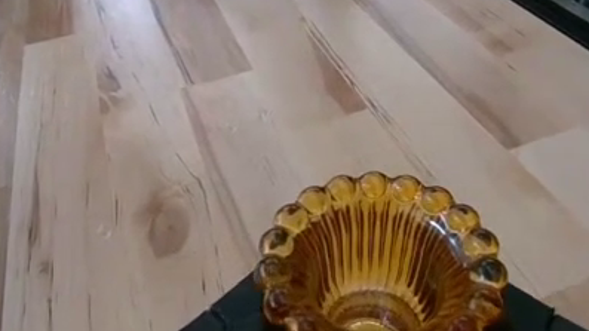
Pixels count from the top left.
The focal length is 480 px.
**hey which is further back, the spot at pixel 389,25 or the spot at pixel 405,291
Answer in a sentence.**
Between the spot at pixel 405,291 and the spot at pixel 389,25, the one that lies farther from the camera is the spot at pixel 389,25.

**What's the range from the camera to the spot at pixel 80,49? Answer in a sentence.**
The z-distance from the camera to the spot at pixel 80,49 is 36.1 cm.

**Let me know the depth of the spot at pixel 101,63. Answer in a sentence.**
As far as I can tell, the spot at pixel 101,63 is 34.3 cm from the camera.

**depth of the spot at pixel 163,104
Answer in a sentence.**
Along the camera's viewing axis, the spot at pixel 163,104 is 29.9 cm out.

**the depth at the spot at pixel 37,86? Answer in a sentence.**
Measured from the camera, the spot at pixel 37,86 is 32.6 cm away.

